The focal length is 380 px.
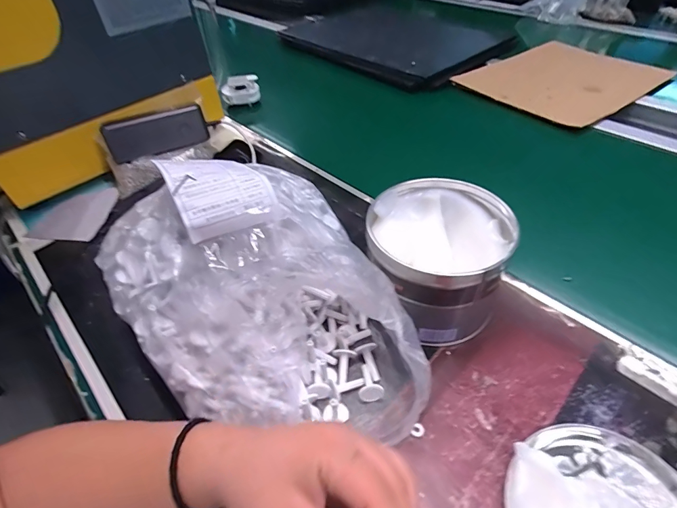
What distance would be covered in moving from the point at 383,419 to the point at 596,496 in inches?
6.01

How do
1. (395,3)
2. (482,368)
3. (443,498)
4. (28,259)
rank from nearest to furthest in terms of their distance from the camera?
1. (443,498)
2. (482,368)
3. (28,259)
4. (395,3)

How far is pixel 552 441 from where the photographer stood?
29.2cm

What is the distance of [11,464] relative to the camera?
25.3cm

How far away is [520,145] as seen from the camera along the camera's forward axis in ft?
2.279

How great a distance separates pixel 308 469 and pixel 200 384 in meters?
0.150

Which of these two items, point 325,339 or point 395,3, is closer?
point 325,339

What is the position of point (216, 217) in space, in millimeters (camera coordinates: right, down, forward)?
(-93, -28, 291)

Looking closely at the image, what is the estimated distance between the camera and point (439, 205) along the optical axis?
38.4 centimetres

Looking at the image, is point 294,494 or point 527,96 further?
point 527,96

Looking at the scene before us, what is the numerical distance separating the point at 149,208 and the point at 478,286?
29.7 centimetres

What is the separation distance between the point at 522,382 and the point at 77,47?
31.08 inches

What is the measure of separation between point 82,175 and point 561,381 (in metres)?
0.639

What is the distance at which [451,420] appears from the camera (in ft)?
1.016

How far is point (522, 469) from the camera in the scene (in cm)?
26.4

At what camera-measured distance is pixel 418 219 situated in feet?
1.272

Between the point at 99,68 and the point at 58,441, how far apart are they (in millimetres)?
685

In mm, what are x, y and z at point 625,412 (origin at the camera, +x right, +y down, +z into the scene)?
(233, 129, 307)

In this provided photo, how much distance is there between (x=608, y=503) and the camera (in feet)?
0.855

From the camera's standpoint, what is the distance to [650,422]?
0.988 ft

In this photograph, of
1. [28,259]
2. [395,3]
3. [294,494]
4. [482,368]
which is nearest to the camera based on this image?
[294,494]

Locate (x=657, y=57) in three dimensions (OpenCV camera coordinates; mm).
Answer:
(1005, -619, 1190)

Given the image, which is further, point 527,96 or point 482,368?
point 527,96
